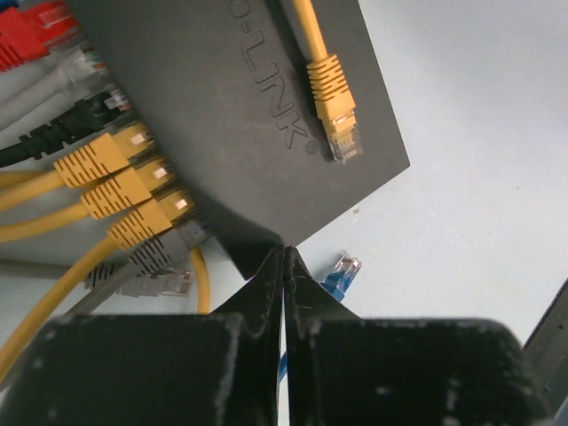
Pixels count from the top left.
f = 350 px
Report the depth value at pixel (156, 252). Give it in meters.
0.137 m
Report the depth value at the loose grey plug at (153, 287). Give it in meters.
0.156 m
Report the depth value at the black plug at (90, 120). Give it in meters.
0.119 m
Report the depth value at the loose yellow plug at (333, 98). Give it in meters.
0.136 m
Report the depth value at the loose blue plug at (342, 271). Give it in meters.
0.200 m
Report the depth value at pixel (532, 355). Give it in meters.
0.328 m
